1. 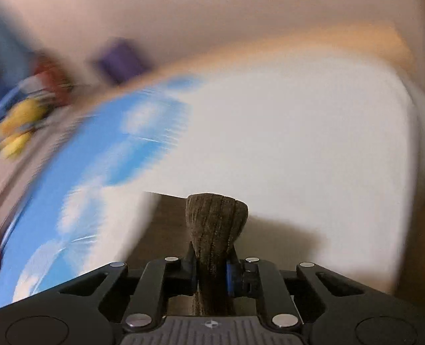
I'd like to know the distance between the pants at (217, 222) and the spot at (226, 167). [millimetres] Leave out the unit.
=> 248
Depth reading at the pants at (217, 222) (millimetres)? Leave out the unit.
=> 121
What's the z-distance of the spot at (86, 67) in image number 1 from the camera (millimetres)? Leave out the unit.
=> 1211
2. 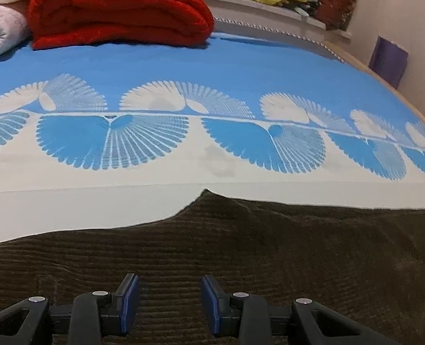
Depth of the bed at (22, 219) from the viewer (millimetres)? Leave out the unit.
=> 303
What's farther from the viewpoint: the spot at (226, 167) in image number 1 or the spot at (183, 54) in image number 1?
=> spot at (183, 54) in image number 1
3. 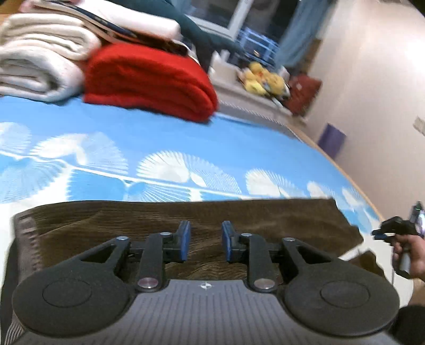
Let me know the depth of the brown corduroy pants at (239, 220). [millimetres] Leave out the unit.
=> 423
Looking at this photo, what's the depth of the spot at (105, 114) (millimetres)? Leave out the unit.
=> 630
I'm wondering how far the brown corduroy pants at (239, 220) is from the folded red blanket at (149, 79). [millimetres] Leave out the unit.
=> 597
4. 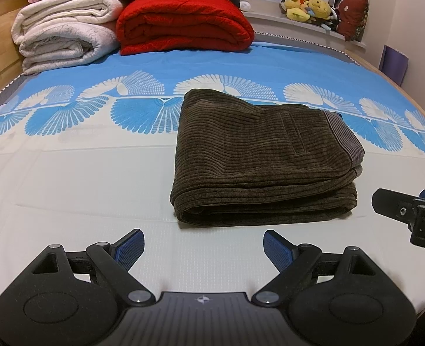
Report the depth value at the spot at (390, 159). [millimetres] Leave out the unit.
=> 424
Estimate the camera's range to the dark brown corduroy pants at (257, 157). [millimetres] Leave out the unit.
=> 322
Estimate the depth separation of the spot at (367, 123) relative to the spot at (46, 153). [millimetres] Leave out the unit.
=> 160
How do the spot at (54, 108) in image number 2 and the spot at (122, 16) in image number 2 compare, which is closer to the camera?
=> spot at (54, 108) in image number 2
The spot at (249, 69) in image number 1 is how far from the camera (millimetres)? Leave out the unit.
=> 549
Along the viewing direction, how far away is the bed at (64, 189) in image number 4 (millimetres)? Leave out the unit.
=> 311
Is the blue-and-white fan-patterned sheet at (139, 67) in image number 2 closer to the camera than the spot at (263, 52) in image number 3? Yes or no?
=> Yes.
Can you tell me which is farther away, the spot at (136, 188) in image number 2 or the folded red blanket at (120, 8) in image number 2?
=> folded red blanket at (120, 8) in image number 2
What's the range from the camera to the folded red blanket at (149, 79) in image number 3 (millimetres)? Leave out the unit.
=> 661
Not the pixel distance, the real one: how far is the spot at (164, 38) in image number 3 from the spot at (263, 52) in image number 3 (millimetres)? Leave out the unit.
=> 1660
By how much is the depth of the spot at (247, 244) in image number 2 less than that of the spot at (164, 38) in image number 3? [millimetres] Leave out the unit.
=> 346
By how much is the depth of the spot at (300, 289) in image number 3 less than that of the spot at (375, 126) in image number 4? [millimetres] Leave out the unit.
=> 474
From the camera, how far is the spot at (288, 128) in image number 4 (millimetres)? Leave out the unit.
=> 354
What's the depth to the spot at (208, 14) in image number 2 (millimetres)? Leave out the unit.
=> 852
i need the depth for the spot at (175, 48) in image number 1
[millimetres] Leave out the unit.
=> 1095
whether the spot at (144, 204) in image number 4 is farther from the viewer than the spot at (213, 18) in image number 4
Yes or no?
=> No.
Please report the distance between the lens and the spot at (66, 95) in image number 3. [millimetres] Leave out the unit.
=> 584
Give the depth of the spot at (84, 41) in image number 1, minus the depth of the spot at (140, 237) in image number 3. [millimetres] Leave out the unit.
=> 889
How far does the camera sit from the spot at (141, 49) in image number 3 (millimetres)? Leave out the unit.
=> 628
